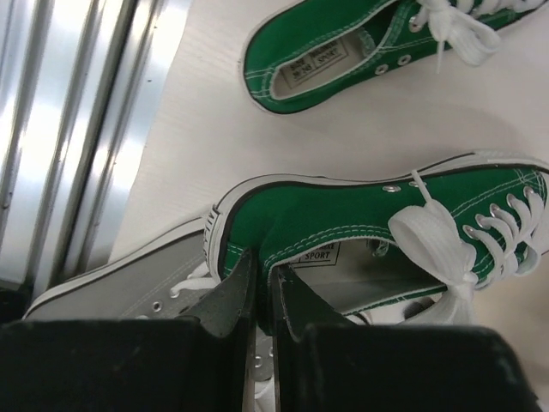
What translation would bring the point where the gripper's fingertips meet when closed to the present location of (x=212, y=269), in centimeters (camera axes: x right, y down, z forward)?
(-2.5, 0.8, 0.7)

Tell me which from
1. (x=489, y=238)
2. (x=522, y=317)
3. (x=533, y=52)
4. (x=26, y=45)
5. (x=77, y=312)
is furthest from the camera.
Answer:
(x=522, y=317)

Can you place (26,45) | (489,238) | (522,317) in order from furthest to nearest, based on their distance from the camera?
(522,317) > (26,45) > (489,238)

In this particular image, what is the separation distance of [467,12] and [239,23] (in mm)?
146

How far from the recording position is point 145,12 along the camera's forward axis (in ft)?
0.762

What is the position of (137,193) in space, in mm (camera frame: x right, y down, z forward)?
(-111, -12, 271)

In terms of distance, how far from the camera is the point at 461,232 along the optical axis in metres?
0.161

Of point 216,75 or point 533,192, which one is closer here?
point 533,192

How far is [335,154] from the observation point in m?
0.283

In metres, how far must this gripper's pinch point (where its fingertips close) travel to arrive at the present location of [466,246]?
0.092

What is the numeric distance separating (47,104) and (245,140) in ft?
0.478

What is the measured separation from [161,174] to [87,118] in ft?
0.220

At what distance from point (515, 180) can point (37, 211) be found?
13.28 inches

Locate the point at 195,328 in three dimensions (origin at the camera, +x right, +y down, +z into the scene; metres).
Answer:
(-0.008, 0.012, 0.034)

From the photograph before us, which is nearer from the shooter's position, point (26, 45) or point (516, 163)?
point (516, 163)

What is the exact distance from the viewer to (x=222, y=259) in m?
0.146

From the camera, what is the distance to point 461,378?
0.100 feet

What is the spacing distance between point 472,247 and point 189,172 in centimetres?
20.4

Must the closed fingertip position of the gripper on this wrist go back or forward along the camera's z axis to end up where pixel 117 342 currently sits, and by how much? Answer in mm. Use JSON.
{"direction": "back", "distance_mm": 117}

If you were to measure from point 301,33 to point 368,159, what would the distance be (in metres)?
0.124

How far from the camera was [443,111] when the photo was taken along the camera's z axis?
0.927 feet

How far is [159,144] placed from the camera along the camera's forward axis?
0.261 metres

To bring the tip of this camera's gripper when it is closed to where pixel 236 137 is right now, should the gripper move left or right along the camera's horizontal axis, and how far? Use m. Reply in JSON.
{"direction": "left", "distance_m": 0.027}

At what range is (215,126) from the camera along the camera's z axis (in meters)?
0.263

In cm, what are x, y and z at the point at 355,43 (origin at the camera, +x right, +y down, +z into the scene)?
(5.9, -11.9, 24.1)

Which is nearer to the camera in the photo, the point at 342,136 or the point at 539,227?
the point at 539,227

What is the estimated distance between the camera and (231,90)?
0.836ft
